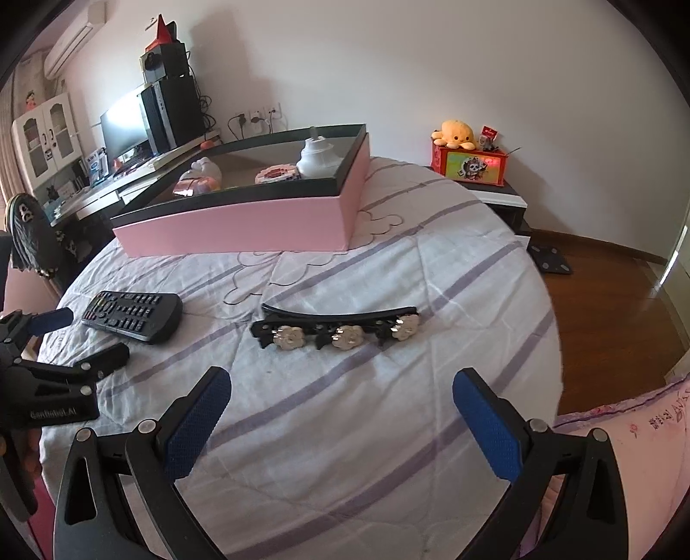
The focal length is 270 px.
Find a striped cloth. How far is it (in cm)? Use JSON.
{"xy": [331, 453], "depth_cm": 9.9}
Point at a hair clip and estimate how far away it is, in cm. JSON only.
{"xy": [286, 329], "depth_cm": 13.6}
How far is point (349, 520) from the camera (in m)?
0.076
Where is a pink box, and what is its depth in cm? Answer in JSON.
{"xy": [305, 222], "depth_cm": 19.0}
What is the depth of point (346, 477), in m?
0.090
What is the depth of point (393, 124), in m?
1.059
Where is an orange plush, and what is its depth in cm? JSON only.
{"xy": [453, 135], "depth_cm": 88.5}
